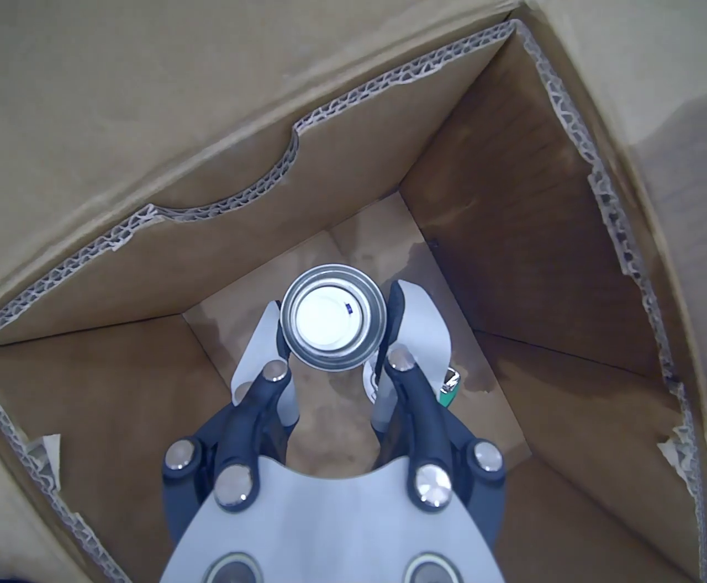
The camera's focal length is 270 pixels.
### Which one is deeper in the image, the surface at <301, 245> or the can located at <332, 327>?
the surface at <301, 245>

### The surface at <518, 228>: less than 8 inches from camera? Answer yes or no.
yes

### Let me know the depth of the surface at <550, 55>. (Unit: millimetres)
82 millimetres

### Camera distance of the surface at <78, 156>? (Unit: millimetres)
63 millimetres

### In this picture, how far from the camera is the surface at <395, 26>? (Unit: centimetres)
7 centimetres

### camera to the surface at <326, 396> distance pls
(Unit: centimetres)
23 centimetres

